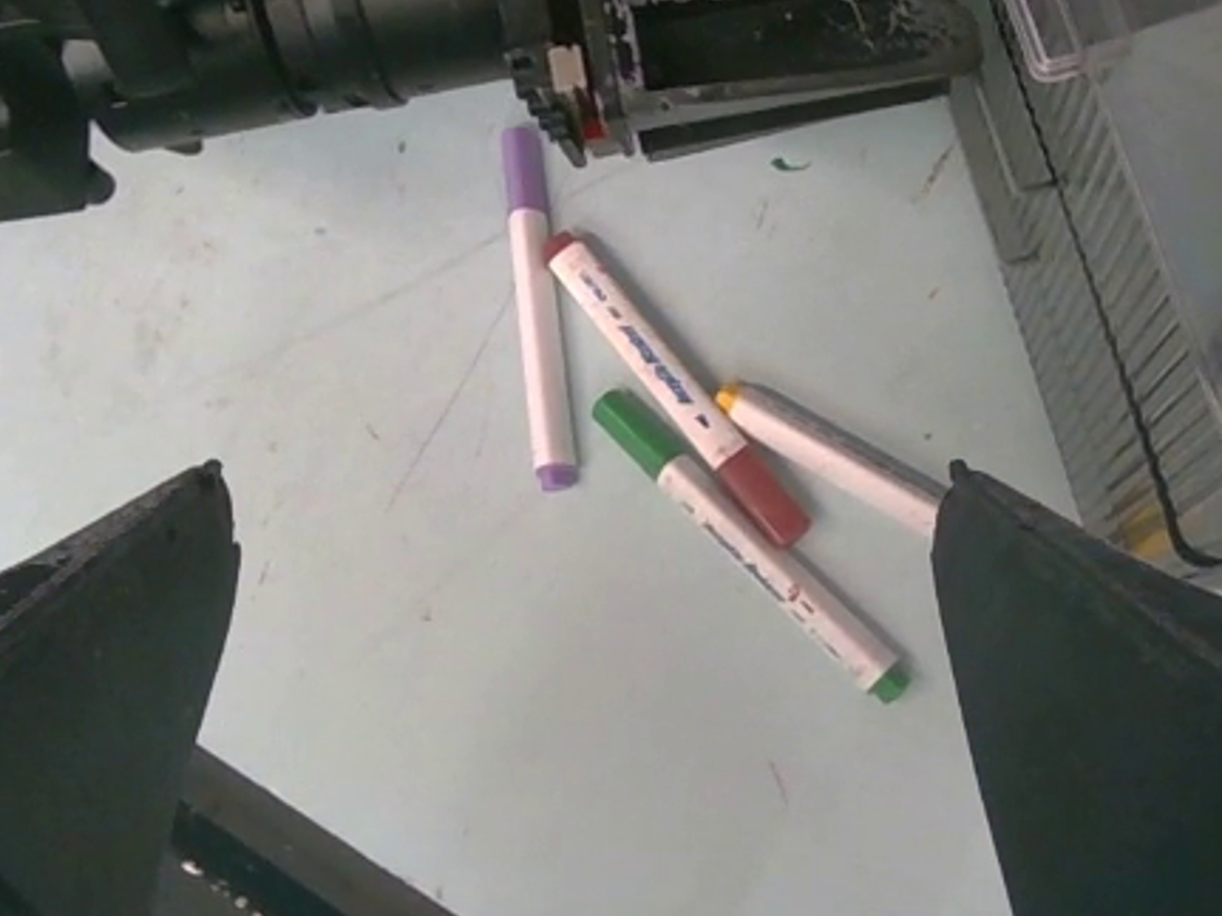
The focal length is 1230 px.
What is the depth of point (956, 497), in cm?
14.4
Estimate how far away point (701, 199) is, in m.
0.397
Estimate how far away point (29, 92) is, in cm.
28.3
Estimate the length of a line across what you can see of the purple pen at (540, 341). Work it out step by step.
Real size ≈ 12.3 cm
Edges: (517, 129), (557, 490)
Size in pixels = √((557 − 517)² + (490 − 129)²) = 363 px
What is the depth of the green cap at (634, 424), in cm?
37.8
